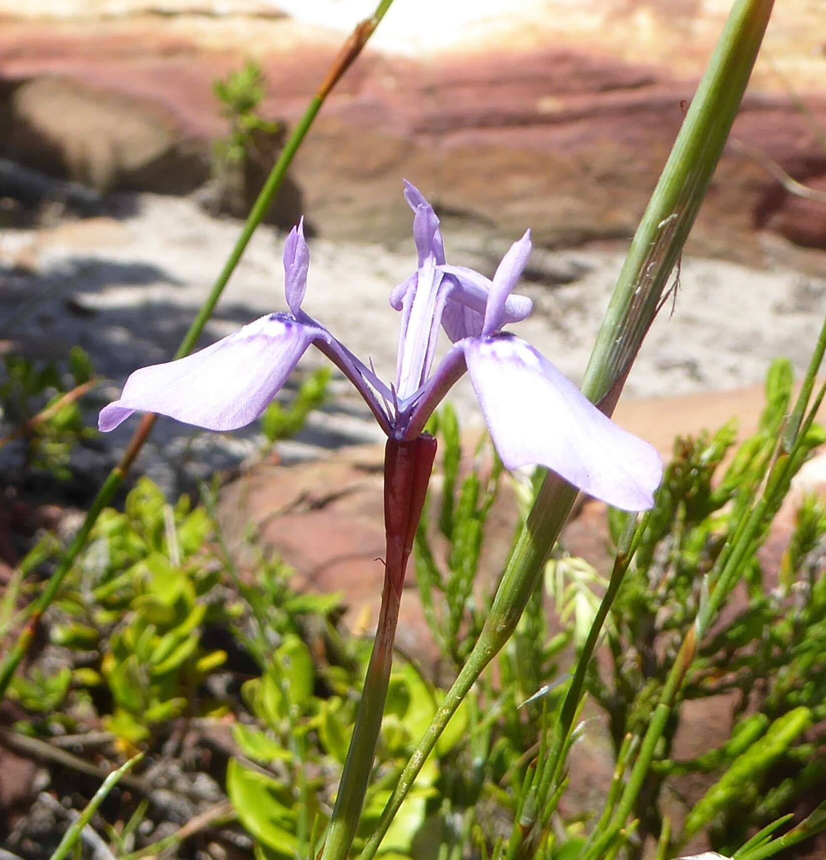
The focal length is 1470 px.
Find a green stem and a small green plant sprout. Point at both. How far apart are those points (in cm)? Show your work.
Green stem: at (588, 653), depth ≈ 19.3 cm
Small green plant sprout: at (241, 127), depth ≈ 99.5 cm
Gap in the image plane ≈ 27.2 cm
Depth gap = 99.5 − 19.3 = 80.2 cm
Total distance = √(gap in the image plane² + depth gap²) = √(27.2² + 80.2²) = 84.7 cm
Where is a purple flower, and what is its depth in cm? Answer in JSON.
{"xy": [404, 407], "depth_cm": 17.6}
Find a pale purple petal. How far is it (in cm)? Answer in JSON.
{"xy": [217, 377], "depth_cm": 16.2}
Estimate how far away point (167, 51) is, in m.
1.104
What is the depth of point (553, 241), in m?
1.026
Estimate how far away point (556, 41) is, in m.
1.055
